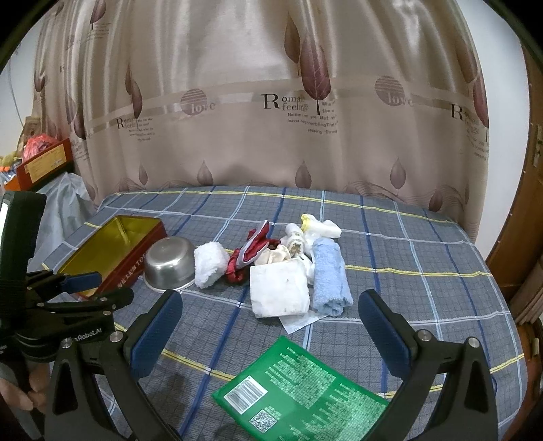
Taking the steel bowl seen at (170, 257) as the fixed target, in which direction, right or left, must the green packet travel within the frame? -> left
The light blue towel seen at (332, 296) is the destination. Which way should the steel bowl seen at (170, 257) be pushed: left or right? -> right
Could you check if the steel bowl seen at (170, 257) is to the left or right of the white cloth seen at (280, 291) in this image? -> left
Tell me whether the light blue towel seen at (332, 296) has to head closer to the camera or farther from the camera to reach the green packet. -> closer
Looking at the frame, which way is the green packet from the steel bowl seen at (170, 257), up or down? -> down
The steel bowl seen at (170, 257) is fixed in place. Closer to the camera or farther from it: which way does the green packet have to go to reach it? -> farther
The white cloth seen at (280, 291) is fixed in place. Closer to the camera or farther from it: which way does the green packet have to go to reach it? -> farther
